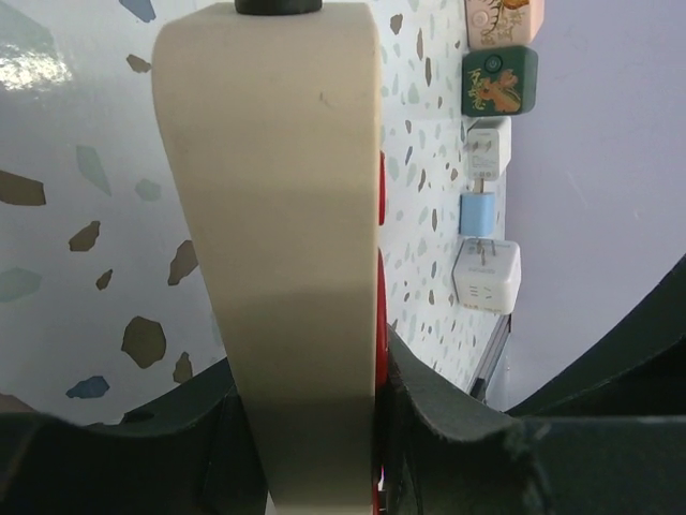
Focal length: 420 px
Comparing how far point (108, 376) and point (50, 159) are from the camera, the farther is point (108, 376).
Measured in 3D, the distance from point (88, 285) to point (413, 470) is 10.6 centimeters.
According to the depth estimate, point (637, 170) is 55.3 centimeters from the camera.
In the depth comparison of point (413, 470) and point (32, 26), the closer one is point (413, 470).
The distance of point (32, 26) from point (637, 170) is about 64.9 centimeters.
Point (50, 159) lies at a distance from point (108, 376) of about 6.6 centimeters.
